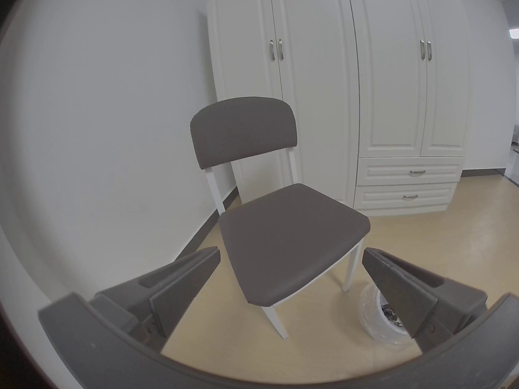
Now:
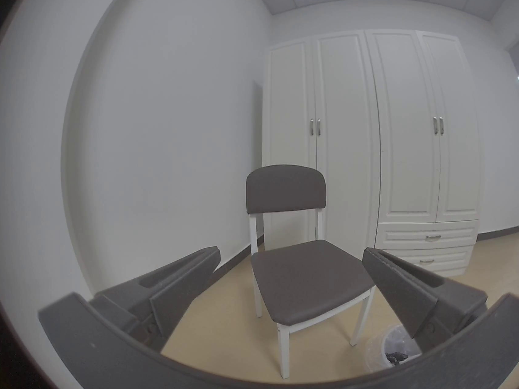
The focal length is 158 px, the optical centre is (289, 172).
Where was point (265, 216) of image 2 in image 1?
[232, 164]
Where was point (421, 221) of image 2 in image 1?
[405, 155]
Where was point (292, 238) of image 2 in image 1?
[267, 184]
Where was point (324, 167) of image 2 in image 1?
[291, 97]
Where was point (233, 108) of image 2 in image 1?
[174, 45]
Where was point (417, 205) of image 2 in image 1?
[400, 138]
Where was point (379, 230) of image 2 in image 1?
[360, 165]
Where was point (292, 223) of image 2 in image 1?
[263, 167]
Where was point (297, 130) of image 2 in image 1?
[254, 56]
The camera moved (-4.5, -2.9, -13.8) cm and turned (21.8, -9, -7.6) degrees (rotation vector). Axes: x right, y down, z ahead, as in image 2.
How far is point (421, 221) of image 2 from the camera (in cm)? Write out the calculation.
In image 1: (405, 155)
Lens distortion: too large to triangulate
Depth ≈ 78.5 cm
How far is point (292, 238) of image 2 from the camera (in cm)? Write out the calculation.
In image 1: (267, 184)
Lens distortion: small
Without the rotation = (267, 184) rotated by (-21.8, 9, 7.6) degrees = (285, 247)
Disparity in y = 247 − 238 = 9 px, too small to triangulate
Depth ≈ 108.5 cm
